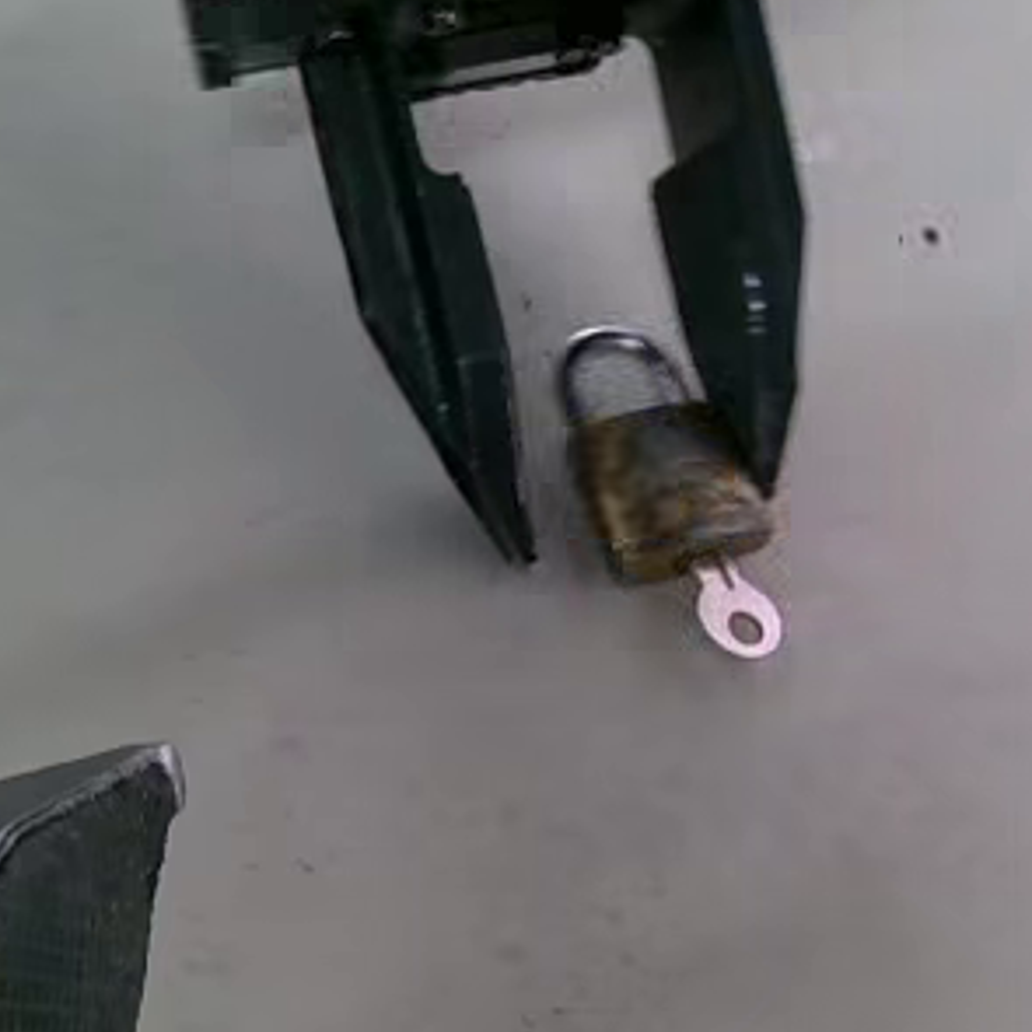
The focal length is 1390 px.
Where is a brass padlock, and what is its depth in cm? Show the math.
Location: (680, 512)
Endpoints: (598, 533), (739, 462)
Span in pixels = sqrt((739 - 598)^2 + (533 - 462)^2) = 158 px
Physical span: about 2.3 cm
Distance from the camera = focal length * physical span / span in pixels = 1390 * 2.3 / 158 = 20.2 cm
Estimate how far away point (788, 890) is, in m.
0.18
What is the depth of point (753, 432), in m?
0.20
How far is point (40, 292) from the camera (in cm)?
21.2
